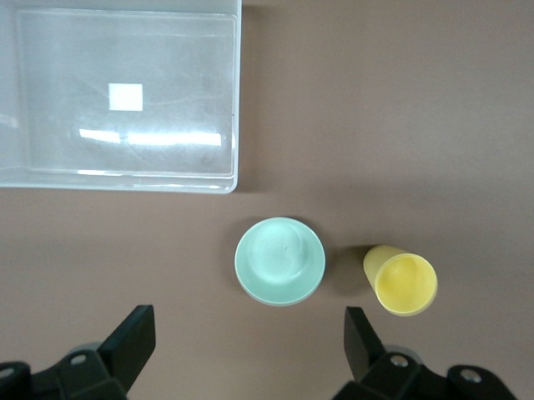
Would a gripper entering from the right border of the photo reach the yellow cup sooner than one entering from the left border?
yes
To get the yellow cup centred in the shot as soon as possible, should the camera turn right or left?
right
